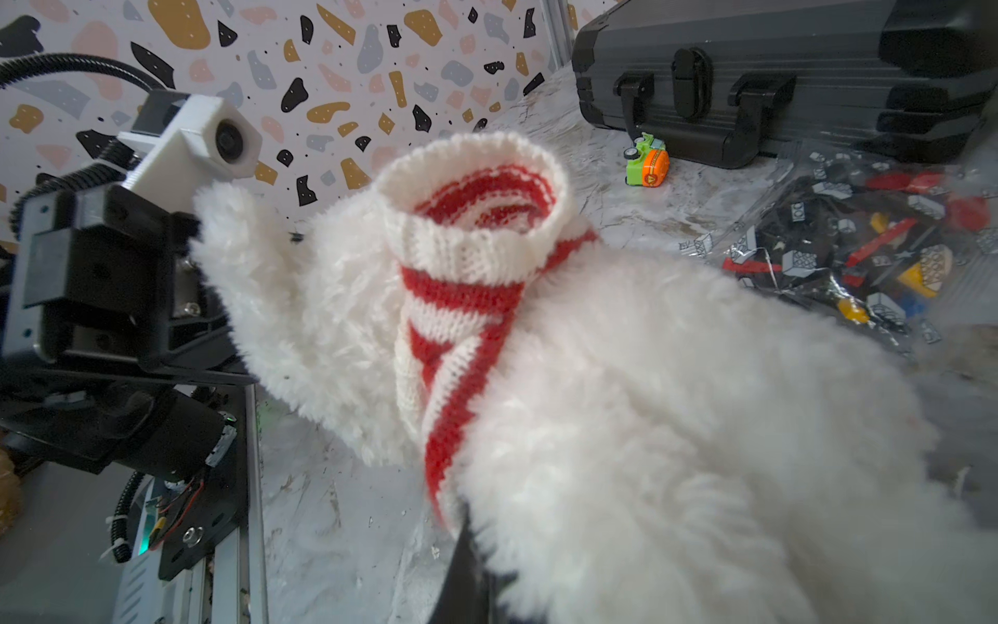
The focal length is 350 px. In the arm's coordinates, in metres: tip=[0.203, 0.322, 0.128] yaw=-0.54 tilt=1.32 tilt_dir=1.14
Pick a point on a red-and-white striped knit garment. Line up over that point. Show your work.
Red-and-white striped knit garment: pixel (464, 281)
Going straight down, the gripper lands at: (582, 598)
Gap right in the picture ≈ 0.019 m, after correcting for the viewing angle (in raw pixels, the point is left of the landing spot)
Gap up in the picture ≈ 0.016 m
Picture right, in the arm's axes = (cos(yaw), sin(yaw)) = (cos(-0.54), sin(-0.54)) = (0.858, -0.514)
Picture up, in the arm's axes = (-sin(yaw), cos(yaw)) = (0.514, 0.858)
Move = gap right × picture right + gap up × picture up = 0.019 × (0.858, -0.514) + 0.016 × (0.514, 0.858) = (0.025, 0.004) m
Target = tip + move = (0.203, 0.322) + (0.025, 0.004) = (0.228, 0.326) m
Length of the move = √(0.025² + 0.004²) = 0.025 m
Lined up already (within 0.02 m)? 0.025 ≥ 0.02, so no
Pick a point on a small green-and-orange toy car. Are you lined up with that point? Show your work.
Small green-and-orange toy car: pixel (647, 164)
Going straight down, the gripper lands at: (582, 598)
Gap right in the picture ≈ 0.127 m
Gap up in the picture ≈ 0.281 m
Picture right, in the arm's axes = (cos(yaw), sin(yaw)) = (cos(-0.54), sin(-0.54)) = (0.858, -0.514)
Picture up, in the arm's axes = (-sin(yaw), cos(yaw)) = (0.514, 0.858)
Move = gap right × picture right + gap up × picture up = 0.127 × (0.858, -0.514) + 0.281 × (0.514, 0.858) = (0.253, 0.176) m
Target = tip + move = (0.203, 0.322) + (0.253, 0.176) = (0.456, 0.498) m
Length of the move = √(0.253² + 0.176²) = 0.308 m
Lined up (within 0.02 m)? 0.308 ≥ 0.02, so no
